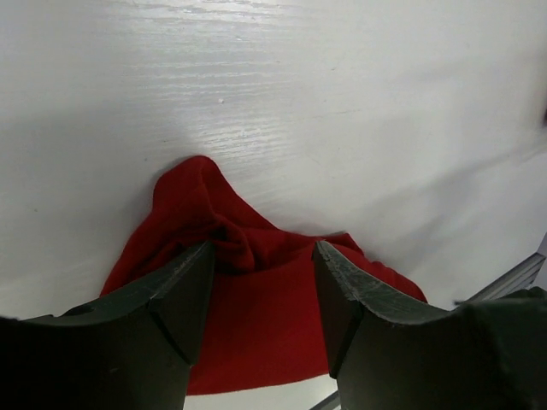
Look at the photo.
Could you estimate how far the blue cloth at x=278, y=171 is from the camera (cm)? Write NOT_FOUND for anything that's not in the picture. NOT_FOUND
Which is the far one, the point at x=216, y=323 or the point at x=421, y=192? the point at x=421, y=192
